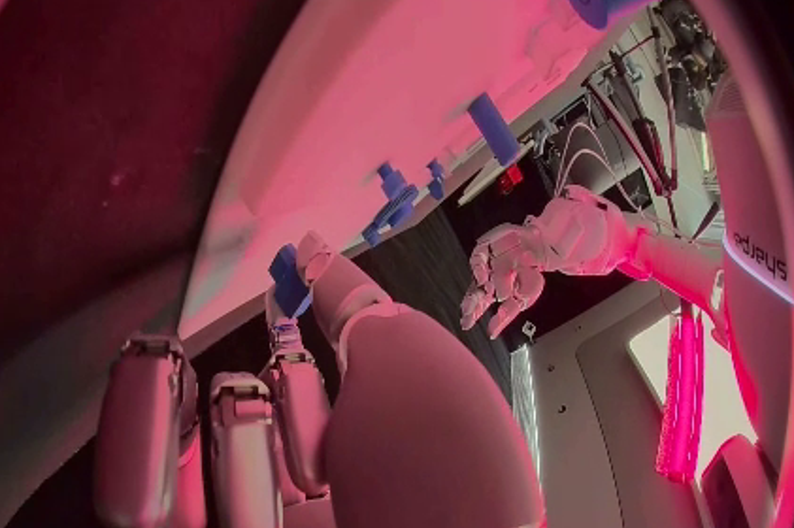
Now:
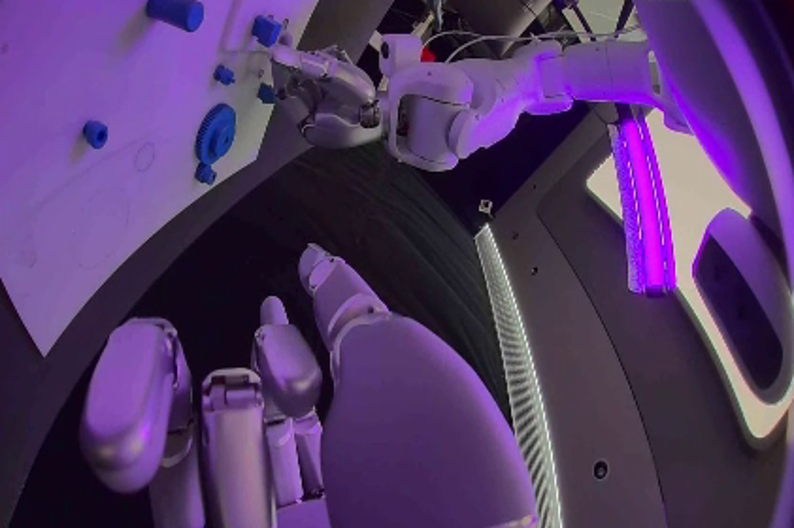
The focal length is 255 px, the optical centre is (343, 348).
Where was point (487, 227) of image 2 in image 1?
[525, 349]
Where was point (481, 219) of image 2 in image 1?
[522, 340]
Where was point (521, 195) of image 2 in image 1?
[565, 331]
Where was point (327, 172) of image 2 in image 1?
[403, 244]
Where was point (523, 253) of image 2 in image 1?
[554, 388]
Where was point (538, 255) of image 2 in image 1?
[568, 395]
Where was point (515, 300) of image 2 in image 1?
[537, 431]
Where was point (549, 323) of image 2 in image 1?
[564, 464]
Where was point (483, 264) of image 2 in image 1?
[514, 384]
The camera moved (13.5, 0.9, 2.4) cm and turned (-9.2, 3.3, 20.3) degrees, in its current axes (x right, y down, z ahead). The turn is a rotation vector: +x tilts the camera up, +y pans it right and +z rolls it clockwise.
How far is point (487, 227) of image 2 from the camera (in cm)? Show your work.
In image 1: (525, 349)
Lens distortion: too large to triangulate
Depth by eye ≈ 246.9 cm
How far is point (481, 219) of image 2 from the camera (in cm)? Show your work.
In image 1: (522, 340)
Lens distortion: too large to triangulate
Depth by eye ≈ 251.9 cm
